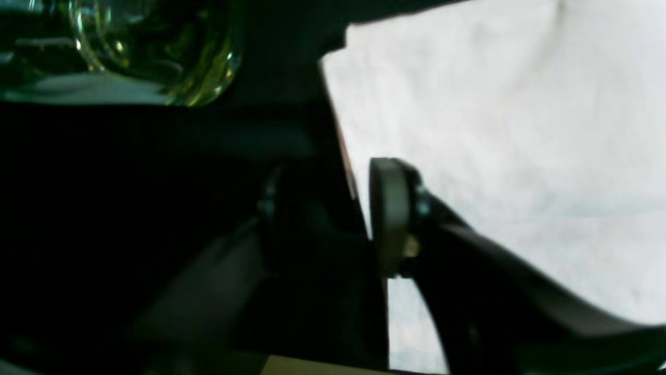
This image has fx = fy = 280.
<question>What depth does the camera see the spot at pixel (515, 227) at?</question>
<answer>around 14.6 centimeters</answer>
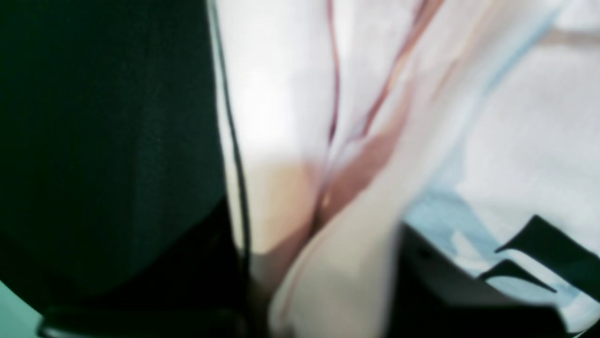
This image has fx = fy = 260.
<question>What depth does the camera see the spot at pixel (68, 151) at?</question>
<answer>around 18.8 centimeters</answer>
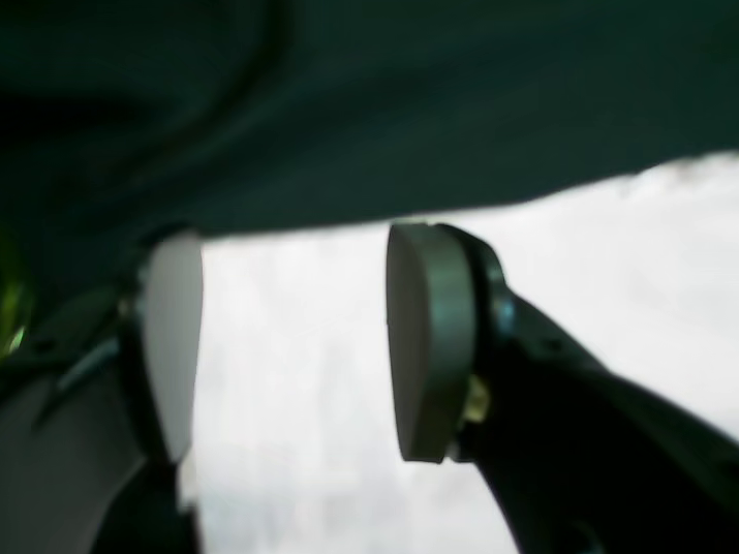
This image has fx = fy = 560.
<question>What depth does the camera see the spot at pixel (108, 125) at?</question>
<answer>around 24.5 centimeters</answer>
